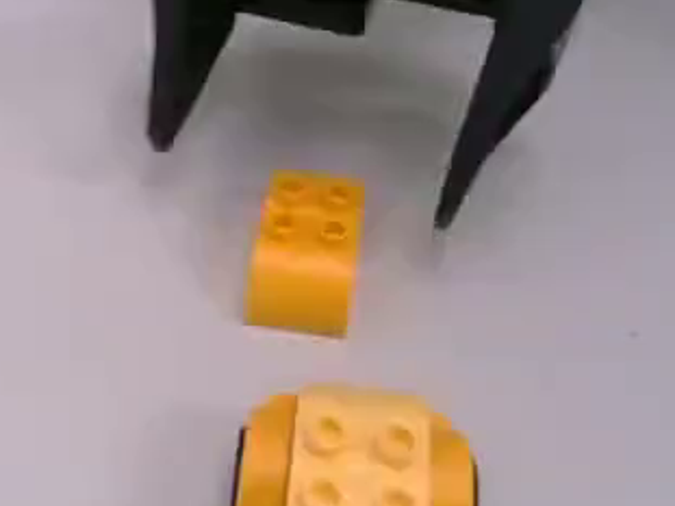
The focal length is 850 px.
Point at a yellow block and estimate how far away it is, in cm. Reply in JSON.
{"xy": [302, 276], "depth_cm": 25.6}
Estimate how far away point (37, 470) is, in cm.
23.5
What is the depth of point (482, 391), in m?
0.251
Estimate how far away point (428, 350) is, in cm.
26.1
